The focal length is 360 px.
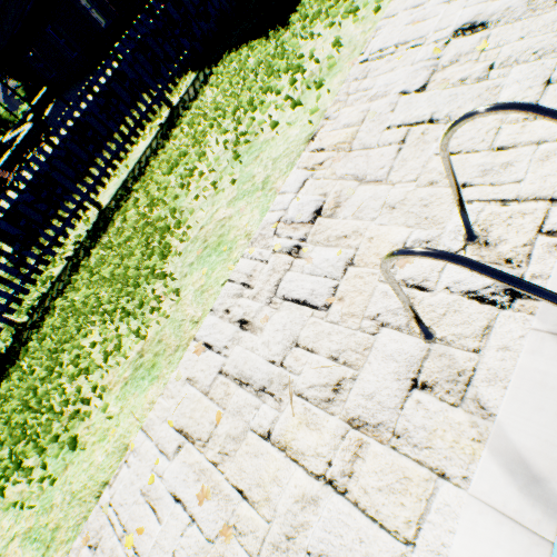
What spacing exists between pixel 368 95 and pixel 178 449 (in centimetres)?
369

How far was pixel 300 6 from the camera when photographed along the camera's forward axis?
603 cm

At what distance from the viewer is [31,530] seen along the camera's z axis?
3218mm

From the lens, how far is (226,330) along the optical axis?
10.0ft

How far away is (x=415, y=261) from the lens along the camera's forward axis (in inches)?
94.3

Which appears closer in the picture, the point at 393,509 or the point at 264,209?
the point at 393,509

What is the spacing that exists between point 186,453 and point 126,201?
4.93 m

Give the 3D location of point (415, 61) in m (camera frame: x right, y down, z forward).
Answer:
(1.27, -2.03, 3.51)

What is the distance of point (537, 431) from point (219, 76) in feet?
23.7

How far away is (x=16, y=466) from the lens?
384 centimetres

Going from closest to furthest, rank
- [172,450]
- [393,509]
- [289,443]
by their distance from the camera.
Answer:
[393,509], [289,443], [172,450]

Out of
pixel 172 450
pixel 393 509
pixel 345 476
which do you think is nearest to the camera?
pixel 393 509

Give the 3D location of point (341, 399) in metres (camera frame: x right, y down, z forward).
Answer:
(0.38, 0.74, 2.18)

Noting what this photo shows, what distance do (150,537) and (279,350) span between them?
5.24ft

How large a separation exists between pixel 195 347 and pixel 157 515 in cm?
130

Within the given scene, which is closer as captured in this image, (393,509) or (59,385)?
(393,509)

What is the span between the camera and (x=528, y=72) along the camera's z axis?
2.69m

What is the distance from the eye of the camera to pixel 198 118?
612 cm

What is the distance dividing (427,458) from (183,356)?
215 centimetres

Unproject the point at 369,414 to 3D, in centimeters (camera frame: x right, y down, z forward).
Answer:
(52, 78, 204)

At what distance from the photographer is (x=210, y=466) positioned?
7.99 ft

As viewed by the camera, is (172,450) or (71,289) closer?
(172,450)

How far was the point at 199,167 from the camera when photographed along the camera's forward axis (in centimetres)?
524
